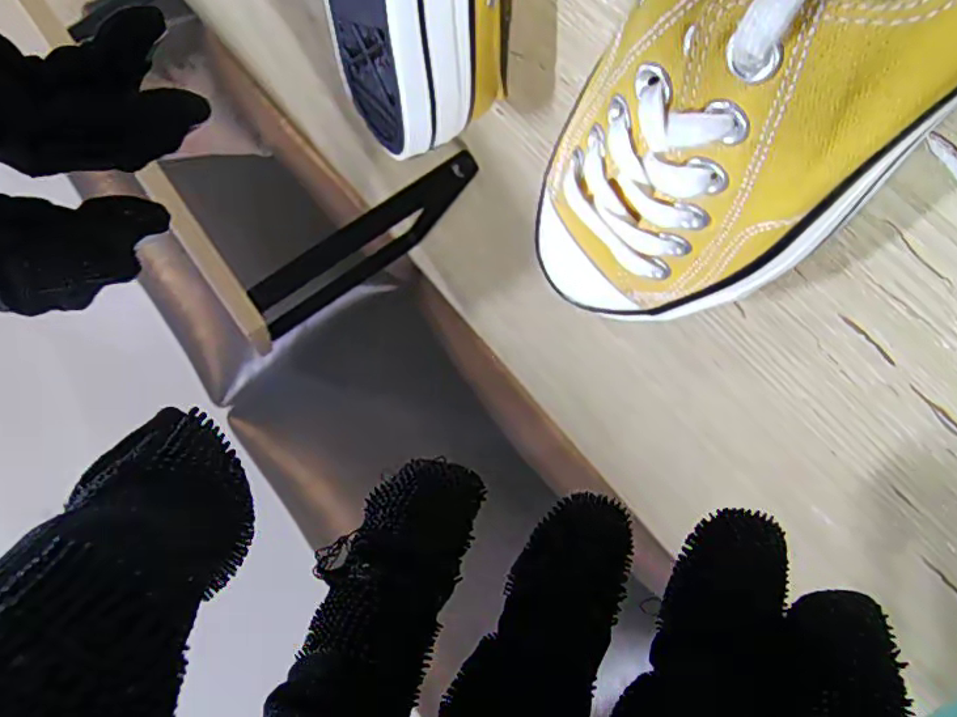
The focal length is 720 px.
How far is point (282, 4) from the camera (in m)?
0.535
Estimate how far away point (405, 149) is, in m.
0.327
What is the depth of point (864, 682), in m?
0.098
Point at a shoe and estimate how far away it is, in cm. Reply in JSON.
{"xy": [415, 11], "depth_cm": 26.6}
